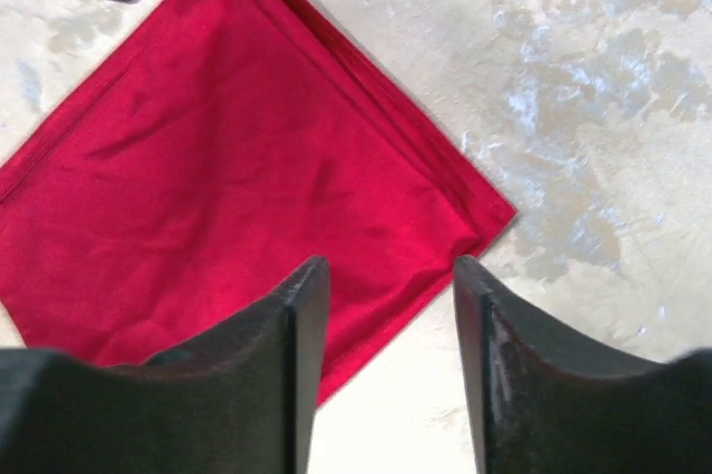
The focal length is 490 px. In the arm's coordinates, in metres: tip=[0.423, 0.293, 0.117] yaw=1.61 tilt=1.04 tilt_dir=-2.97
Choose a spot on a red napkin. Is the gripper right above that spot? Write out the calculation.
Red napkin: at (238, 156)
Spot straight below the gripper: (437, 269)
Offset right in the image ≈ -0.115 m
Offset up in the image ≈ 0.066 m
Image right, in the arm's axes = (cos(yaw), sin(yaw)) = (cos(1.61), sin(1.61)) = (-0.039, 0.999)
Image up, in the arm's axes = (-sin(yaw), cos(yaw)) = (-0.999, -0.039)
Move = offset right × image right + offset up × image up = -0.115 × (-0.039, 0.999) + 0.066 × (-0.999, -0.039) = (-0.061, -0.117) m
New position = tip + move = (0.423, 0.293) + (-0.061, -0.117) = (0.362, 0.176) m
Length of the move = √((-0.061)² + (-0.117)²) = 0.132 m
Lined up (within 0.02 m)? 0.132 ≥ 0.02, so no
